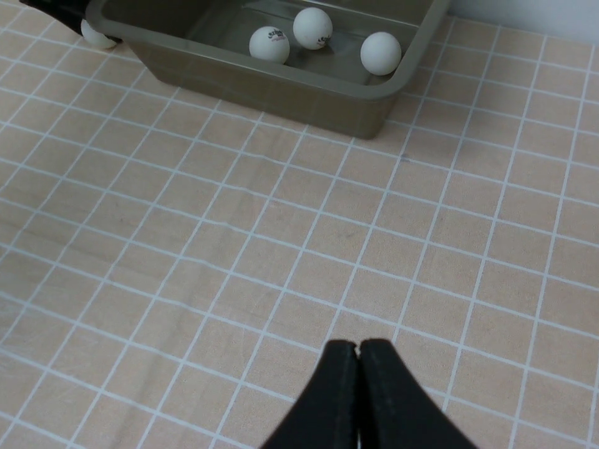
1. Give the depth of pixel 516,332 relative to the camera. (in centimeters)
Pixel 516,332 sits 41.0 cm from the camera.
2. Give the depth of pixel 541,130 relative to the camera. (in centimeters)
Pixel 541,130 sits 50.8 cm from the camera.
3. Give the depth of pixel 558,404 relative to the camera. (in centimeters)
Pixel 558,404 sits 37.9 cm from the camera.
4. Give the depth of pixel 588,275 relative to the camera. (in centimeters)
Pixel 588,275 sits 42.7 cm from the camera.
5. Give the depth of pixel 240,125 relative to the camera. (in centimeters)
Pixel 240,125 sits 55.1 cm from the camera.
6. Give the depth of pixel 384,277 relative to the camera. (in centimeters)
Pixel 384,277 sits 44.7 cm from the camera.
